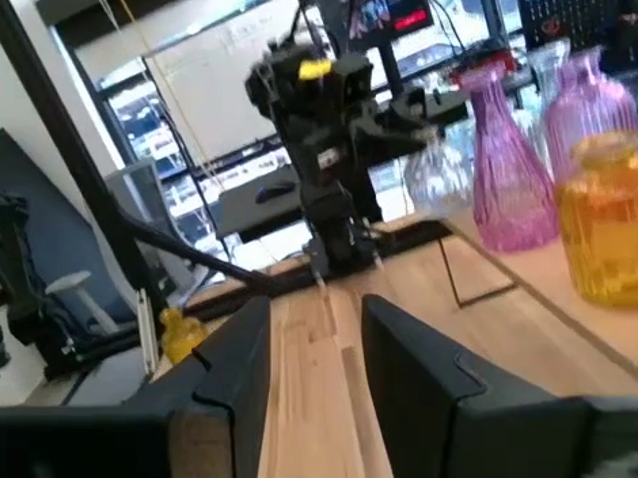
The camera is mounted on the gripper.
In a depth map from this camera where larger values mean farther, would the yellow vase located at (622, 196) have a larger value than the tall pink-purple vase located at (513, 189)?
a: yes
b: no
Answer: b
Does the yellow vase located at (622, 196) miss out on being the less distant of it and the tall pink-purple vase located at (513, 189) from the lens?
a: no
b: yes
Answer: a
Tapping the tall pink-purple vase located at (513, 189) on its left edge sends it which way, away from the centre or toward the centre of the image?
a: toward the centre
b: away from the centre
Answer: b
